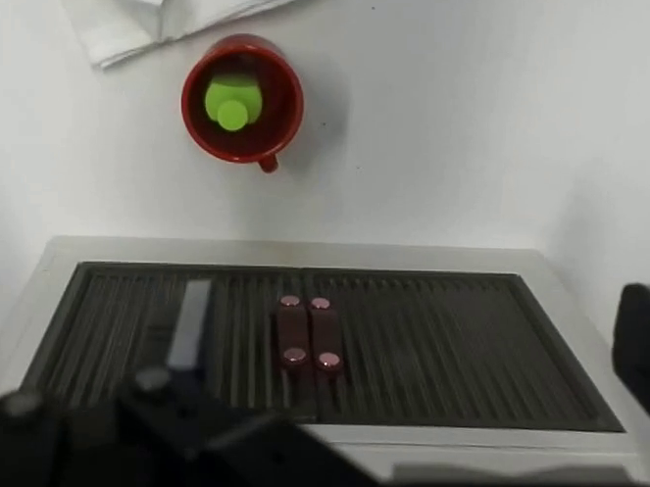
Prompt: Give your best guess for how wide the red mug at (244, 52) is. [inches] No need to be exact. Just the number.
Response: 4

